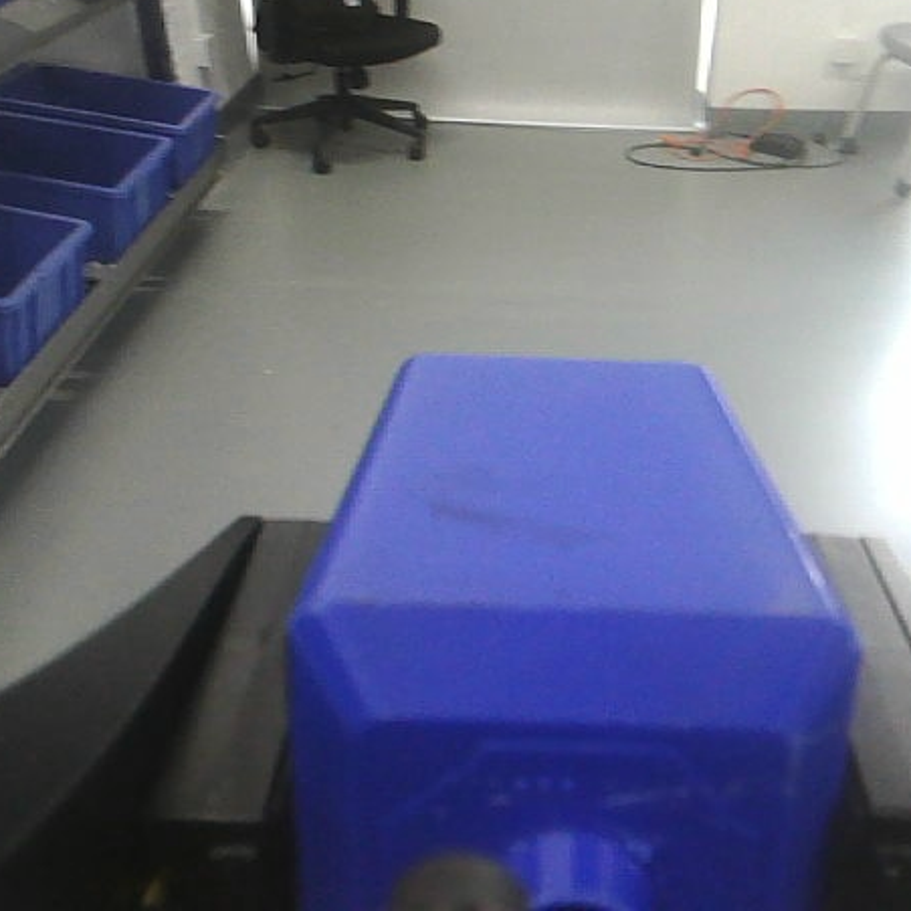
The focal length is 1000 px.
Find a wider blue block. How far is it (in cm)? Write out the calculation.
Pixel: (578, 649)
Opposite edges: (291, 634), (853, 634)
Size in pixels = 853 - 291 = 562 px
Actual size ~ 4.3 cm
Distance from the camera = focal length * actual size / size in pixels = 1000 * 4.3 / 562 = 7.7 cm
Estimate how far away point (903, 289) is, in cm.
251.5
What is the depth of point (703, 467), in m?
0.101
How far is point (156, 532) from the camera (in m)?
1.691
